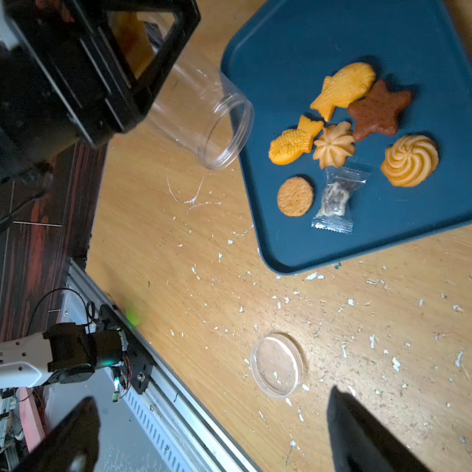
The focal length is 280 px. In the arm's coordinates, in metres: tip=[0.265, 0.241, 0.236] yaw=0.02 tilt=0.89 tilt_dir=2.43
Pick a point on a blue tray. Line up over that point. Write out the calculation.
Blue tray: at (405, 214)
Spot straight below the gripper: (381, 325)
Gap right in the picture: about 0.024 m
Gap up in the picture: about 0.094 m
Picture right, in the arm's axes = (cos(yaw), sin(yaw)) = (cos(0.02), sin(0.02)) = (1.000, 0.020)
Picture up, in the arm's axes = (-sin(yaw), cos(yaw)) = (-0.020, 1.000)
Move = gap right * picture right + gap up * picture up = 0.024 * (1.000, 0.020) + 0.094 * (-0.020, 1.000) = (0.022, 0.094) m
New position = tip + move = (0.265, 0.241) + (0.022, 0.094) = (0.287, 0.335) m
Length of the move = sqrt(0.022^2 + 0.094^2) = 0.097 m
Lined up before the move (within 0.02 m)? 0.097 >= 0.02, so no
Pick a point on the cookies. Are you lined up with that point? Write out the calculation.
Cookies: at (343, 128)
Spot straight below the gripper: (381, 325)
Gap right in the picture: about -0.022 m
Gap up in the picture: about 0.178 m
Picture right, in the arm's axes = (cos(yaw), sin(yaw)) = (cos(0.02), sin(0.02)) = (1.000, 0.020)
Picture up, in the arm's axes = (-sin(yaw), cos(yaw)) = (-0.020, 1.000)
Move = gap right * picture right + gap up * picture up = -0.022 * (1.000, 0.020) + 0.178 * (-0.020, 1.000) = (-0.026, 0.178) m
New position = tip + move = (0.265, 0.241) + (-0.026, 0.178) = (0.239, 0.419) m
Length of the move = sqrt((-0.026)^2 + 0.178^2) = 0.180 m
Lined up (within 0.02 m)? 0.180 >= 0.02, so no
